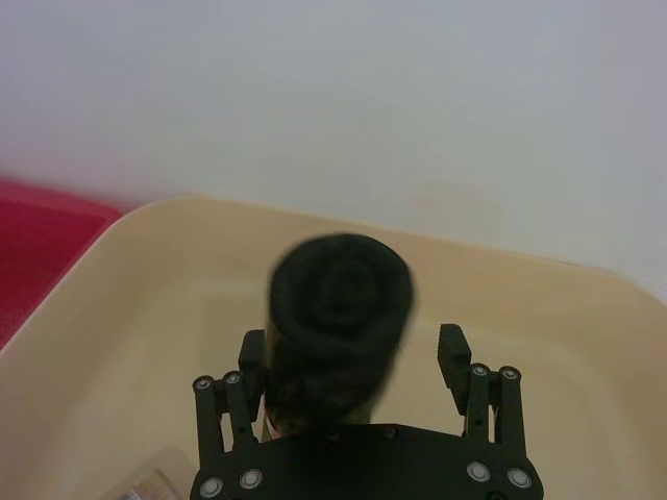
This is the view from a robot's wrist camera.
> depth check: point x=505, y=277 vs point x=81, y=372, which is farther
point x=505, y=277
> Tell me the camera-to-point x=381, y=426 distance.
0.114 m
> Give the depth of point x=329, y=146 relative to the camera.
0.232 m
